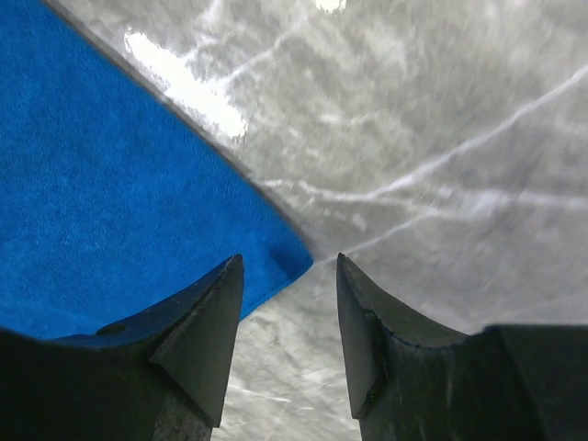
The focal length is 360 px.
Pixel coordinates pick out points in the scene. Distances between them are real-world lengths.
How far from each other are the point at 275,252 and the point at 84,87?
0.395ft

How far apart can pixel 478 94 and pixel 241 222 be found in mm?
120

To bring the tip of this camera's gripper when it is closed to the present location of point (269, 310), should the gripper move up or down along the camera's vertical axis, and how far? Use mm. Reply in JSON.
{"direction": "down", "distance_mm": 33}

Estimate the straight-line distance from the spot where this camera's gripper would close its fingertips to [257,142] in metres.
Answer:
0.06

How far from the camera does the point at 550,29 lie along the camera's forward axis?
0.419 ft

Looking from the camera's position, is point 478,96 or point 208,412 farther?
point 478,96

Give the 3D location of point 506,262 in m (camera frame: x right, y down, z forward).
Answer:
(0.095, 0.020, 0.165)

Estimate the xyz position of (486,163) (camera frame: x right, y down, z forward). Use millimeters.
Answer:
(77, -23, 150)

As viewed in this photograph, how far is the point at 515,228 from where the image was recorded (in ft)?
0.52

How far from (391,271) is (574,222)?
80mm

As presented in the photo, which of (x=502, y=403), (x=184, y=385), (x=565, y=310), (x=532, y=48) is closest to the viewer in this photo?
(x=502, y=403)

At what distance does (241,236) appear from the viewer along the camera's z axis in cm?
18.6

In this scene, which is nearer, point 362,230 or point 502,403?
point 502,403

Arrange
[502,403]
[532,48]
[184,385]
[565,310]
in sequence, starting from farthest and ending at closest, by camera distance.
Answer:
[565,310]
[532,48]
[184,385]
[502,403]

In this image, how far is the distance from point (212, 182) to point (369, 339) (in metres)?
0.13

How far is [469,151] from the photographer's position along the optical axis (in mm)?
150

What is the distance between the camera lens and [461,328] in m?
0.18

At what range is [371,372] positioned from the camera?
7.1 centimetres

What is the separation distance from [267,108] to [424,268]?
105 millimetres

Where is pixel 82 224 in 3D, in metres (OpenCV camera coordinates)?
(-0.124, 0.003, 0.202)

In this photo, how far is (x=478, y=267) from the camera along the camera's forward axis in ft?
0.56

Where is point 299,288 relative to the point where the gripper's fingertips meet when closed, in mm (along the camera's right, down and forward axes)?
(5, 19, 45)

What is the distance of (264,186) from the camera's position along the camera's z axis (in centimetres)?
17.5

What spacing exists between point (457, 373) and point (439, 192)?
130mm

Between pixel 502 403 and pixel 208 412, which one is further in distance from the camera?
pixel 208 412

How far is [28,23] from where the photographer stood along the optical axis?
16.2 centimetres

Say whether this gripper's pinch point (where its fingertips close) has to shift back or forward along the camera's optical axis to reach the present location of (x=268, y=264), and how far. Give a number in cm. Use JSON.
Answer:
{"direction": "forward", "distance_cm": 4.0}
